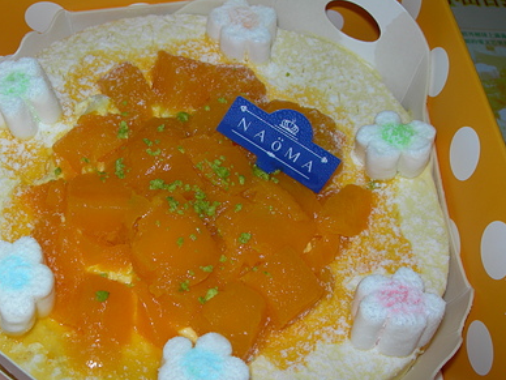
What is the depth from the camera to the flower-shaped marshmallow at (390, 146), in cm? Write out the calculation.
Opposite edges: (354, 146), (433, 146)
Physical size across the line of sight ≈ 3.1 cm
Size in pixels = 433 - 354 = 79 px
Focal length ≈ 720 px
Distance from the camera = focal length · physical size / size in pixels = 720 · 3.1 / 79 = 28.3 cm
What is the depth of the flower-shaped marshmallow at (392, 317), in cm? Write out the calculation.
Opposite edges: (351, 310), (445, 310)
Physical size across the line of sight ≈ 3.2 cm
Size in pixels = 445 - 351 = 94 px
Distance from the camera = focal length · physical size / size in pixels = 720 · 3.2 / 94 = 24.5 cm
